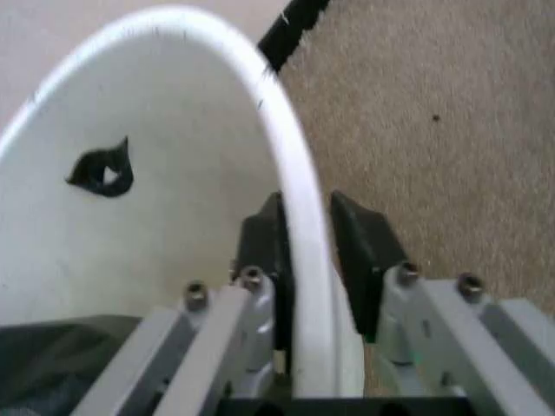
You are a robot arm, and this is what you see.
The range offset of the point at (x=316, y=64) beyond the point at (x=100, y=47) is 0.287 m.
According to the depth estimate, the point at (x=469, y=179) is 0.291 m from the camera.
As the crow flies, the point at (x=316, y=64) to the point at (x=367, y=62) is 0.079 m.
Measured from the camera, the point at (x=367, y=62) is 0.391 m away.
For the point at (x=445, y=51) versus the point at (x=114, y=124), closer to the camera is the point at (x=114, y=124).
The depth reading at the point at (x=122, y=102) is 0.167 m.
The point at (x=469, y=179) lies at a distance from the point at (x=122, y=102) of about 0.319 m.
